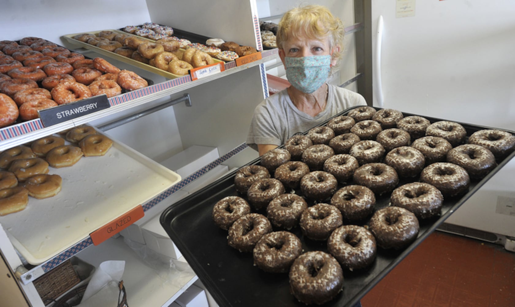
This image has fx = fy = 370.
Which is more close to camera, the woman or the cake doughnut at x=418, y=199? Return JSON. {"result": "cake doughnut"}
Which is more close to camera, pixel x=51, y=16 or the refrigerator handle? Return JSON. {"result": "pixel x=51, y=16"}
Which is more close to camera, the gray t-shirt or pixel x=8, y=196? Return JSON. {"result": "pixel x=8, y=196"}
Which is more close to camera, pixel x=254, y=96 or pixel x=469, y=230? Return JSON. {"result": "pixel x=254, y=96"}
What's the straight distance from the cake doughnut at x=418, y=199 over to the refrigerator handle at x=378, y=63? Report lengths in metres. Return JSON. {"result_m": 0.925}
